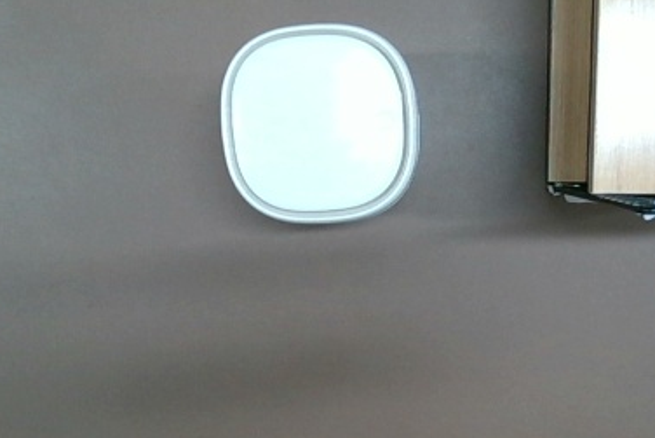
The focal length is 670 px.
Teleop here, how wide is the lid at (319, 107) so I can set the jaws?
roughly 129 millimeters

